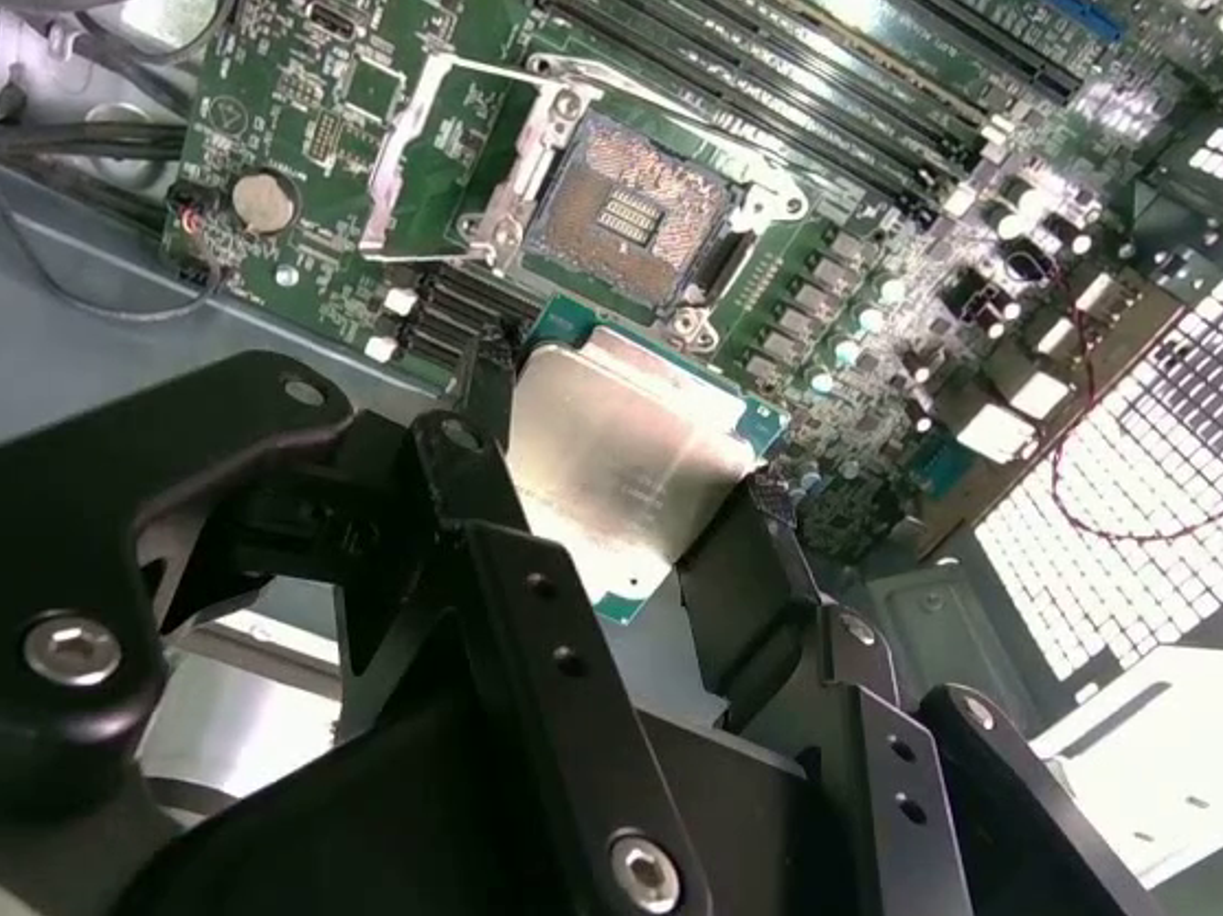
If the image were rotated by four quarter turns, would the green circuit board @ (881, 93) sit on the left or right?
Right
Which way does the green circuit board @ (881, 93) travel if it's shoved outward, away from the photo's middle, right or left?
Right
